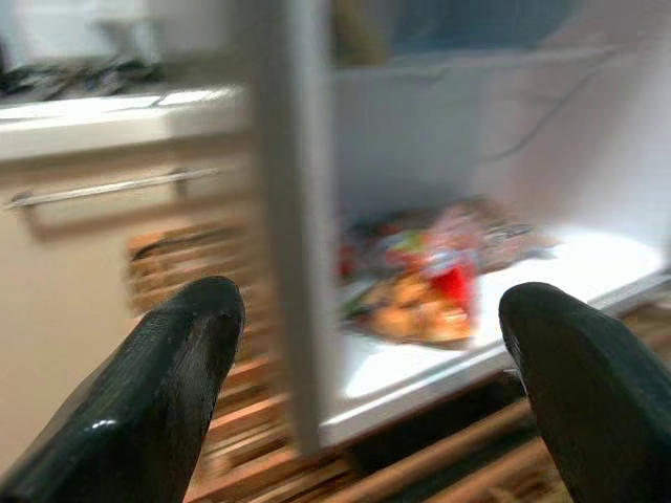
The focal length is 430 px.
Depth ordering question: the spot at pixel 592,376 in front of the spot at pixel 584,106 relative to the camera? Yes.
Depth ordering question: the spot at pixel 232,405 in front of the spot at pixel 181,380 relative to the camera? No.
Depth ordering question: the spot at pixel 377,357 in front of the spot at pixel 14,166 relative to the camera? Yes.
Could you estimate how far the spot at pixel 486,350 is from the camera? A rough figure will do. Approx. 36 cm.
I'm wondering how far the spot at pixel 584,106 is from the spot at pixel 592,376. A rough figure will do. Approx. 47 cm.
